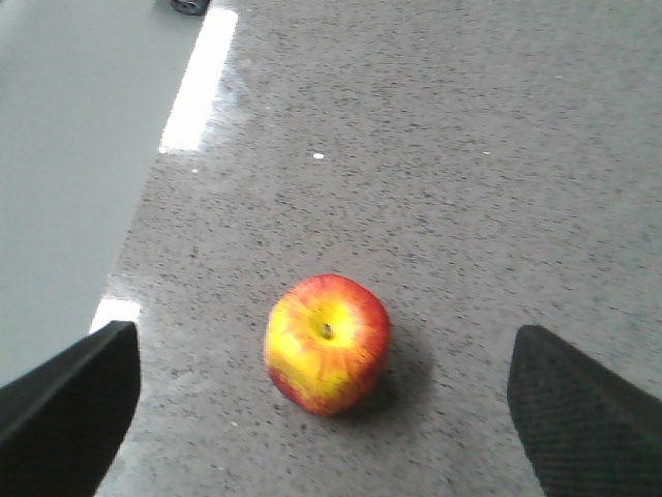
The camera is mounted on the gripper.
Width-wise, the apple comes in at 0.07 meters.
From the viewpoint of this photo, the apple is 0.27 meters away.
